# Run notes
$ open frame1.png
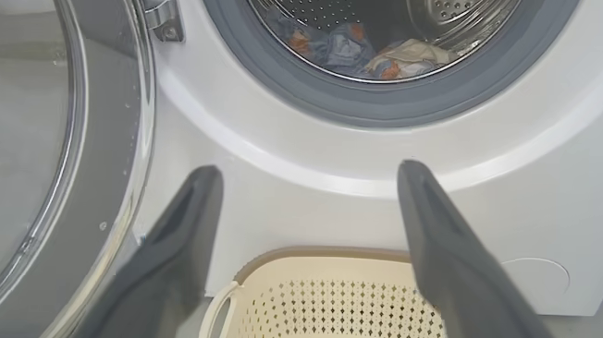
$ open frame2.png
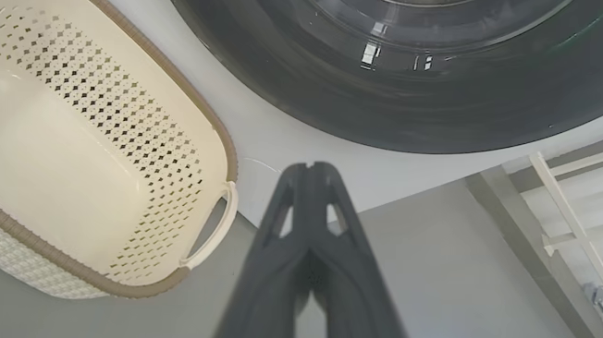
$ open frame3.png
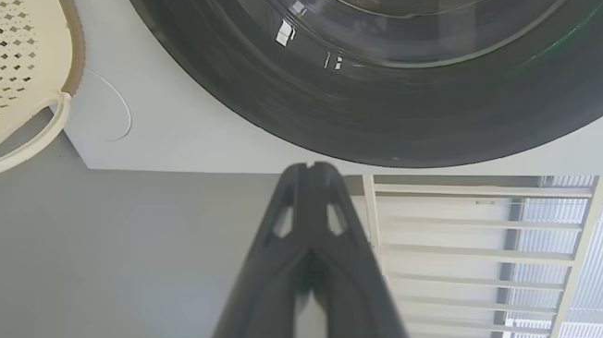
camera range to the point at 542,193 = 134.3cm
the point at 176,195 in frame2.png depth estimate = 51.2cm
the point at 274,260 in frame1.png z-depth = 52.4cm
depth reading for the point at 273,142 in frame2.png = 52.5cm
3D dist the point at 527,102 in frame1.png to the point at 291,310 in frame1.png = 35.2cm
